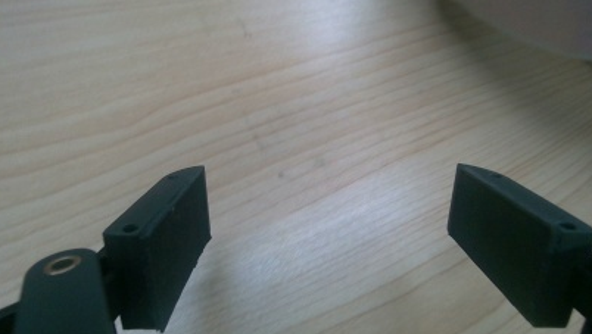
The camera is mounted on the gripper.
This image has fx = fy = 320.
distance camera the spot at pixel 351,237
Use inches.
The depth is 5.1 in.
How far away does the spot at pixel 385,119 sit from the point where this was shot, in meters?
Depth: 0.159 m.
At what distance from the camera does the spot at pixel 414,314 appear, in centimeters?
Roughly 11.8 cm from the viewpoint.
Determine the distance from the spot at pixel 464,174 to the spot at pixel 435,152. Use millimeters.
The distance is about 64 mm.
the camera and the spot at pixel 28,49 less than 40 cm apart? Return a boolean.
true
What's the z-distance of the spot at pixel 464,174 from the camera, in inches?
Looks like 3.6 in.
